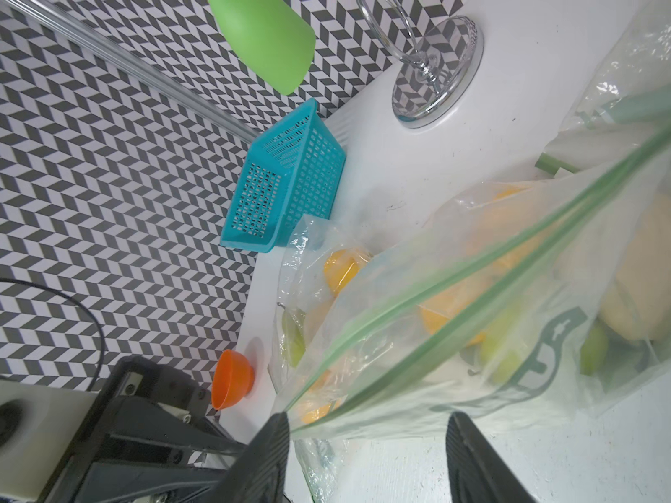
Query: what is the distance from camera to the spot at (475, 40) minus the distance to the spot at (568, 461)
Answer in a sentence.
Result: In this image, the spot at (475, 40) is behind the spot at (568, 461) by roughly 16.4 cm.
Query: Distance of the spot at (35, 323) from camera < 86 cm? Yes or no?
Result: Yes
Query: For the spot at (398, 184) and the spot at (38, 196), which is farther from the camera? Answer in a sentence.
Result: Comparing the spot at (38, 196) and the spot at (398, 184), the more distant object is the spot at (38, 196).
